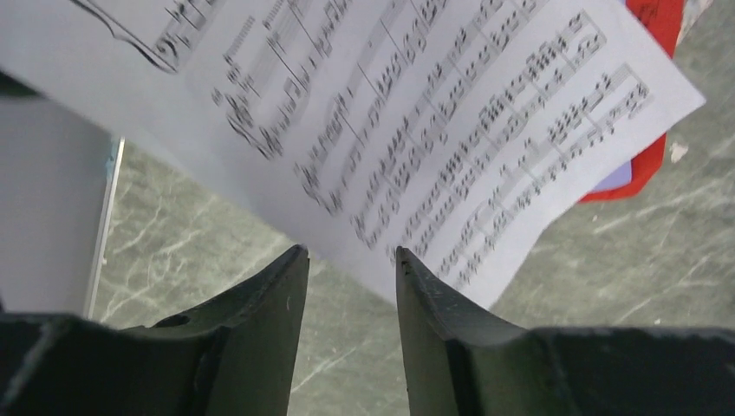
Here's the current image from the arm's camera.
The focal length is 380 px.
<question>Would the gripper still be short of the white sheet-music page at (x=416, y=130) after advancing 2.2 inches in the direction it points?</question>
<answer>yes</answer>
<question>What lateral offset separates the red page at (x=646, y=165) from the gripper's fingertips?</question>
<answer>right by 18.1 centimeters</answer>
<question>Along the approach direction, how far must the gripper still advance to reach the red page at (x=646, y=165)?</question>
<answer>approx. 9.0 centimeters</answer>
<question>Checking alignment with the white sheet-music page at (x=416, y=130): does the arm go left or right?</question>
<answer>right</answer>
